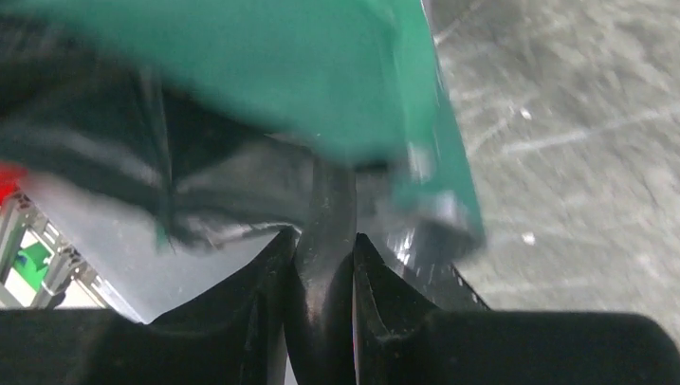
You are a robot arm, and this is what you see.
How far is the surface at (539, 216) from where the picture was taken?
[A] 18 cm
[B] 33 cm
B
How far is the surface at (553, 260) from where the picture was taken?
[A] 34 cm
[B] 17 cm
A
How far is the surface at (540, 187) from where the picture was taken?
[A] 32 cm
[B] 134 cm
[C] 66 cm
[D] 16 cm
A
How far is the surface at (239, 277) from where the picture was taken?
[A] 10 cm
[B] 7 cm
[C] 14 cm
A
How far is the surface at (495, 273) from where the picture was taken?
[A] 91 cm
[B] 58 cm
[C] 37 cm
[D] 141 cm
C
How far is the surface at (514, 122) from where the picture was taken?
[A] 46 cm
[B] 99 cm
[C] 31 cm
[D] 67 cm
C
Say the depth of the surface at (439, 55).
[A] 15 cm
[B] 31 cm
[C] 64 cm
B
